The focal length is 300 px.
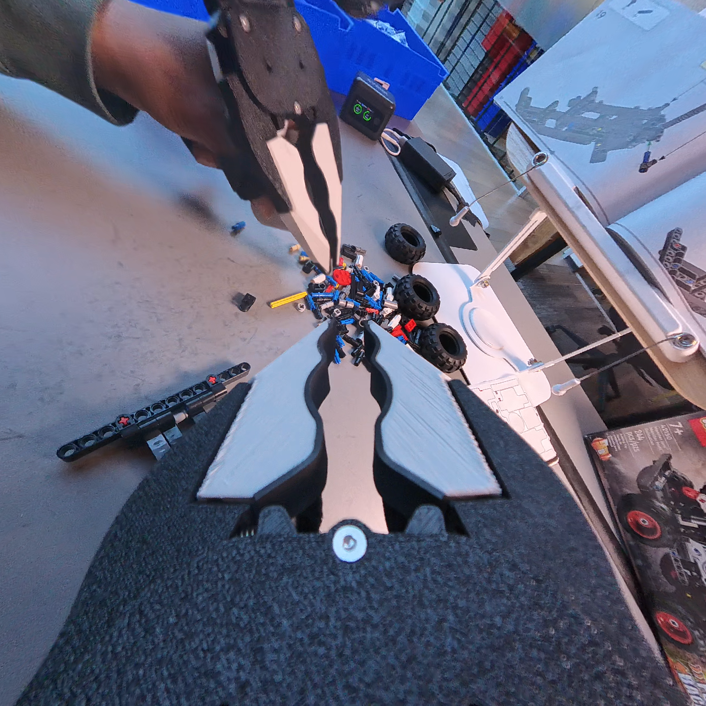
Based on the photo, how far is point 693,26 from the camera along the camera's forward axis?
231 millimetres

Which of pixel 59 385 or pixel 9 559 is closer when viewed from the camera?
pixel 9 559

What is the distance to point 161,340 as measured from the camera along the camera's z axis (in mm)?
199

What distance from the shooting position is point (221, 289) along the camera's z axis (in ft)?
0.78

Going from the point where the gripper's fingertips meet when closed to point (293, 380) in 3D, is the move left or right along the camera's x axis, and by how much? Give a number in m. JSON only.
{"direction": "left", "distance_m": 0.019}

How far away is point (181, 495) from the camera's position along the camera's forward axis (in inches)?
2.48

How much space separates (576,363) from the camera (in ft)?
6.32

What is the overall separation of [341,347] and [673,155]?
29.6 centimetres

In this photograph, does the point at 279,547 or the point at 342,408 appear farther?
the point at 342,408

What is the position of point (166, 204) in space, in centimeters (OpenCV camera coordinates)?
(-15.7, -12.4, 24.9)

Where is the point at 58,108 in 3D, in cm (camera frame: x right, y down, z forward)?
(-23.9, -19.9, 24.1)

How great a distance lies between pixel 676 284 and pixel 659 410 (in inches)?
73.98

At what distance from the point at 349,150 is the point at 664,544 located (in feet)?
2.05

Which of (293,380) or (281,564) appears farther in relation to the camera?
(293,380)

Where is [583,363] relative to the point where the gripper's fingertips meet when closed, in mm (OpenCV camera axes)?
(1518, 86, 1796)

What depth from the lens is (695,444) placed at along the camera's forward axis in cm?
31.2

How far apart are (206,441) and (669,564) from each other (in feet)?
1.53

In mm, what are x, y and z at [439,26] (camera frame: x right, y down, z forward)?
(1247, -4678, 4246)

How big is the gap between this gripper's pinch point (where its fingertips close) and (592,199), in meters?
0.25

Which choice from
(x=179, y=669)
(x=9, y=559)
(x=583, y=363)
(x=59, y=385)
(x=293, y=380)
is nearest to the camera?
(x=179, y=669)

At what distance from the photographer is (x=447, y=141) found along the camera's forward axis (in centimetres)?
317.1

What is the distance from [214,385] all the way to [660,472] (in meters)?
0.46

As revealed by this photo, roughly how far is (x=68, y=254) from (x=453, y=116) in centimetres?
489.7

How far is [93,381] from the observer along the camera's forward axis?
17.0 centimetres

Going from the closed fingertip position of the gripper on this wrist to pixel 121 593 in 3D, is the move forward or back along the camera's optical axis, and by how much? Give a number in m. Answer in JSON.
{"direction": "back", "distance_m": 0.104}

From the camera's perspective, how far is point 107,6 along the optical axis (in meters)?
0.17

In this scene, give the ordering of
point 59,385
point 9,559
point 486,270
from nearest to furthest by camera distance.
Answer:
point 9,559, point 59,385, point 486,270
